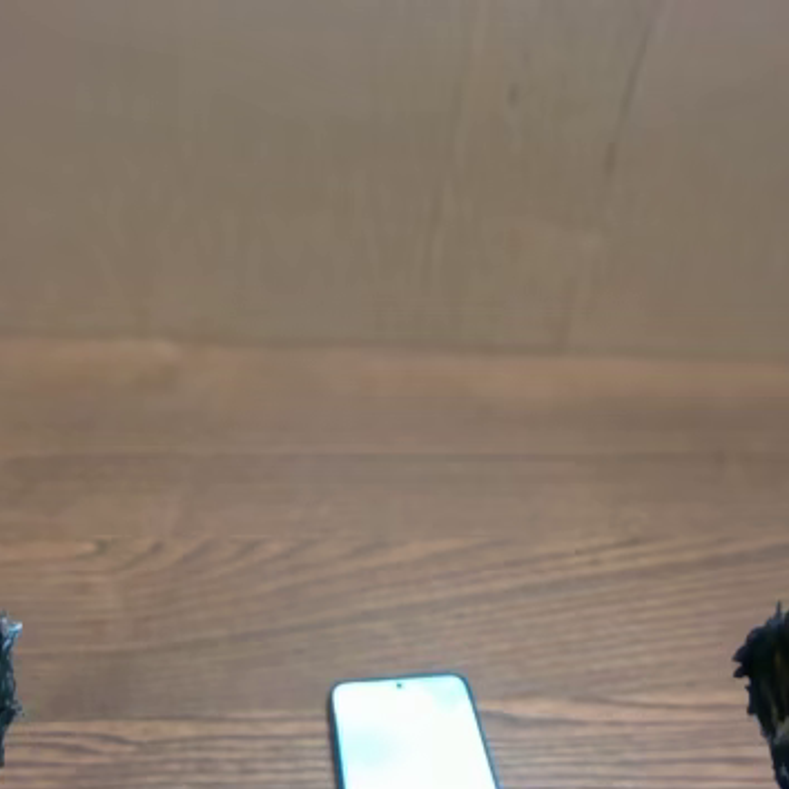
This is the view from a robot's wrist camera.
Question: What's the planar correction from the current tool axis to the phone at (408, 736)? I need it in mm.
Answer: 24mm right, 240mm down

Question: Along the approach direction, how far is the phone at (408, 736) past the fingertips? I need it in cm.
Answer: 18.3cm

